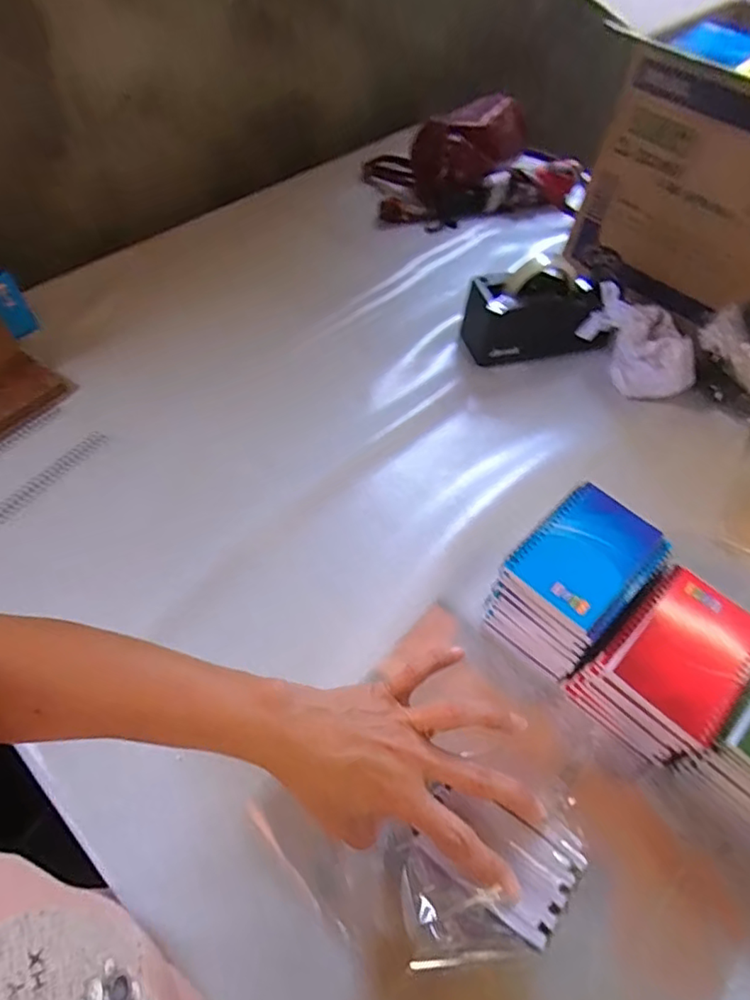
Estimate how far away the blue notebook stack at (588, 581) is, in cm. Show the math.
Edge pixels: (629, 510), (512, 647)
True size ~ 16.6 cm
Size in pixels = sqrt((629 - 512)**2 + (647 - 510)**2) = 180 px
Focal length ~ 550 px
Distance = focal length * true size / size in pixels = 550 * 16.6 / 180 = 50.7 cm
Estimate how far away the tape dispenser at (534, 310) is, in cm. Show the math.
Edge pixels: (460, 326), (600, 305)
True size ~ 18.7 cm
Size in pixels = sqrt((600 - 460)**2 + (326 - 305)**2) = 142 px
Distance = focal length * true size / size in pixels = 550 * 18.7 / 142 = 72.4 cm
